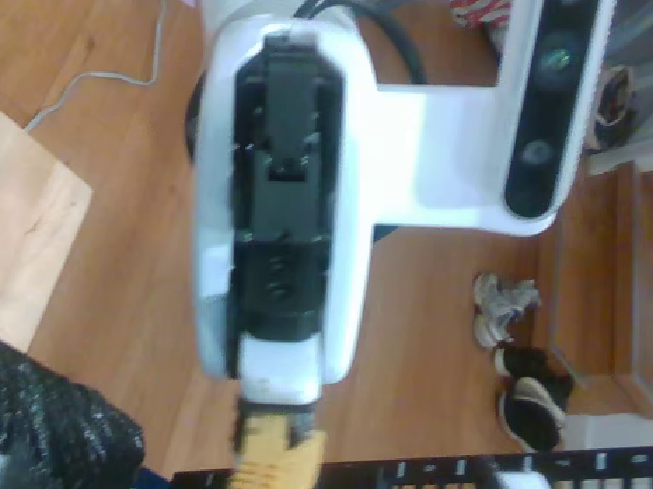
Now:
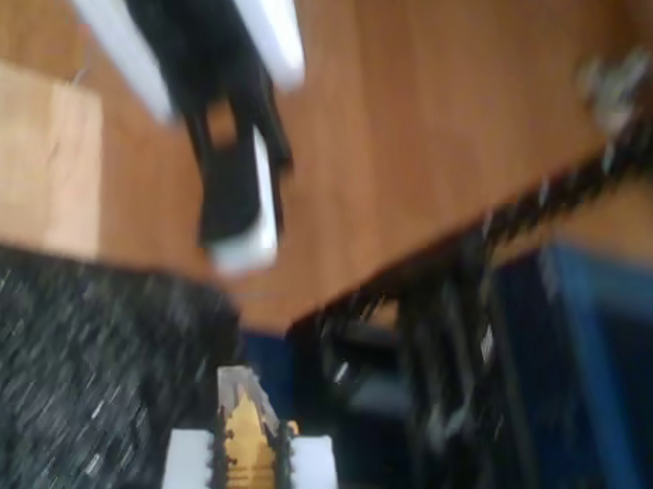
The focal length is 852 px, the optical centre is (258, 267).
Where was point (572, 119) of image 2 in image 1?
[457, 320]
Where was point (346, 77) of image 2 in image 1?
hidden
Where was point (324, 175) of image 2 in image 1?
hidden
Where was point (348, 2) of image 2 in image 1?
hidden
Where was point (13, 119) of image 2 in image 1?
[9, 184]
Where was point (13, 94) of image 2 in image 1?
[19, 161]
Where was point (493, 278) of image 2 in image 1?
out of view
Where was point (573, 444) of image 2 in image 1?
out of view
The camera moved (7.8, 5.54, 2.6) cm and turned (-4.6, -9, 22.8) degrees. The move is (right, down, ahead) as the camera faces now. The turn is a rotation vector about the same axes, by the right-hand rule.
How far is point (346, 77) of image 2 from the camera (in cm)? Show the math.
In image 1: hidden, so can't triangulate
Estimated depth ≈ 200.1 cm
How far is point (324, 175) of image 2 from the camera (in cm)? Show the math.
In image 1: hidden, so can't triangulate
Estimated depth ≈ 184.6 cm
